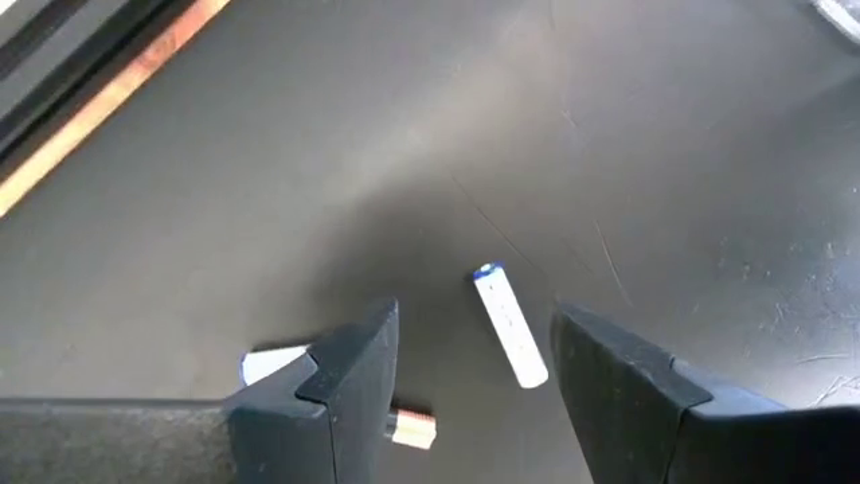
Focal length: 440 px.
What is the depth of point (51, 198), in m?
0.140
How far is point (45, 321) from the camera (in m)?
0.142
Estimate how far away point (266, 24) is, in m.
0.144
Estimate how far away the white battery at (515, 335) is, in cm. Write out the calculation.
True size ~ 4.7 cm
Endpoints: (484, 265), (537, 384)
Apparent size = sqrt((537 - 484)**2 + (384 - 265)**2) = 130 px
Depth = focal length * true size / apparent size = 440 * 4.7 / 130 = 15.9 cm
